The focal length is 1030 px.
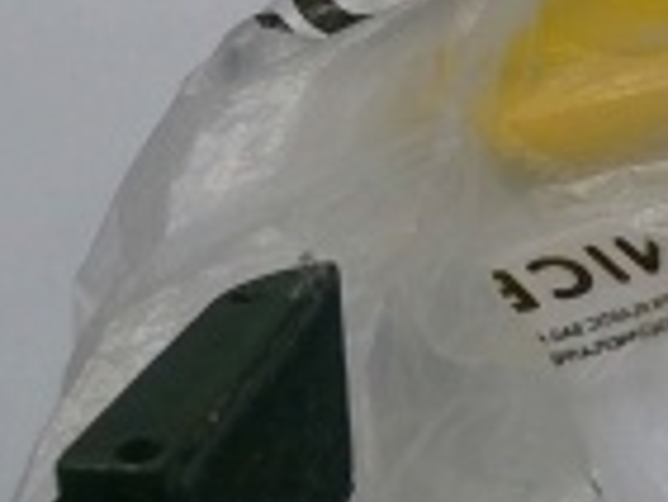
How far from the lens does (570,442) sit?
0.20 m

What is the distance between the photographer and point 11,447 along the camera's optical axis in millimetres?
224

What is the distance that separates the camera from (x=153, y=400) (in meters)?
0.08

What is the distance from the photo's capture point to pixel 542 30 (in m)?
0.23

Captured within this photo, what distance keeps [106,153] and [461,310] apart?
0.11m

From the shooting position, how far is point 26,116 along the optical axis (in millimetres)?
303

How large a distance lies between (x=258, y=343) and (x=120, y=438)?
0.02 meters

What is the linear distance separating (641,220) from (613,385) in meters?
0.05

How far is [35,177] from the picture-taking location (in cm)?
28.4

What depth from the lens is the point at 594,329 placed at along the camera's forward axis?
8.78 inches

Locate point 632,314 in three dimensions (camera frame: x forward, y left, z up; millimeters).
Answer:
(224, -67, -14)

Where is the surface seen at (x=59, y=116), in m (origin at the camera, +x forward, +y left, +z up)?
(0.301, 0.070, 0.036)

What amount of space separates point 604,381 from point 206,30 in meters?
0.17

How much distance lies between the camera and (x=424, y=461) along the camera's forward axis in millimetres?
198

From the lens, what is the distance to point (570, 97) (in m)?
0.24

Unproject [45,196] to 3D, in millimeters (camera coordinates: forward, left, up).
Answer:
(278, 68, 13)

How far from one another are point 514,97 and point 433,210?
0.03m
